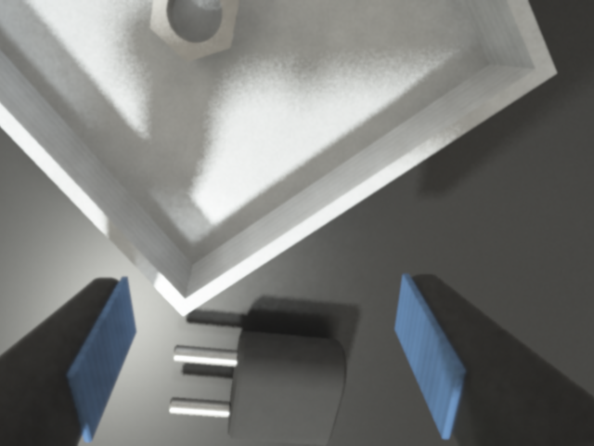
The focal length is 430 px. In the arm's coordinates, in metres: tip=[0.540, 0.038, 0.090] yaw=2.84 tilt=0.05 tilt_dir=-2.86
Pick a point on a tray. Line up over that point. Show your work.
Tray: at (233, 115)
Where the gripper would land: (260, 246)
Error right in the picture ≈ -0.006 m
Error up in the picture ≈ 0.036 m
Picture right, in the arm's axes = (cos(yaw), sin(yaw)) = (cos(2.84), sin(2.84)) = (-0.955, 0.297)
Picture up, in the arm's axes = (-sin(yaw), cos(yaw)) = (-0.297, -0.955)
Move = error right * picture right + error up * picture up = -0.006 * (-0.955, 0.297) + 0.036 * (-0.297, -0.955) = (-0.005, -0.036) m
New position = tip + move = (0.540, 0.038) + (-0.005, -0.036) = (0.535, 0.002) m
Distance to move = sqrt((-0.005)^2 + (-0.036)^2) = 0.036 m
Lined up before moving (within 0.02 m)? 0.036 >= 0.02, so no
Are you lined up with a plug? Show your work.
Plug: at (274, 386)
Where the gripper would land: (260, 246)
Error right in the picture ≈ 0.003 m
Error up in the picture ≈ -0.033 m
Picture right, in the arm's axes = (cos(yaw), sin(yaw)) = (cos(2.84), sin(2.84)) = (-0.955, 0.297)
Picture up, in the arm's axes = (-sin(yaw), cos(yaw)) = (-0.297, -0.955)
Move = error right * picture right + error up * picture up = 0.003 * (-0.955, 0.297) + (-0.033) * (-0.297, -0.955) = (0.007, 0.032) m
New position = tip + move = (0.540, 0.038) + (0.007, 0.032) = (0.547, 0.070) m
Distance to move = sqrt(0.007^2 + 0.032^2) = 0.033 m
Lined up (within 0.02 m)? 0.033 >= 0.02, so no
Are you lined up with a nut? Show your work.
Nut: at (187, 48)
Where the gripper would land: (260, 246)
Error right in the picture ≈ -0.014 m
Error up in the picture ≈ 0.050 m
Picture right, in the arm's axes = (cos(yaw), sin(yaw)) = (cos(2.84), sin(2.84)) = (-0.955, 0.297)
Picture up, in the arm's axes = (-sin(yaw), cos(yaw)) = (-0.297, -0.955)
Move = error right * picture right + error up * picture up = -0.014 * (-0.955, 0.297) + 0.050 * (-0.297, -0.955) = (-0.001, -0.052) m
New position = tip + move = (0.540, 0.038) + (-0.001, -0.052) = (0.539, -0.014) m
Distance to move = sqrt((-0.001)^2 + (-0.052)^2) = 0.052 m
Lined up (within 0.02 m)? 0.052 >= 0.02, so no
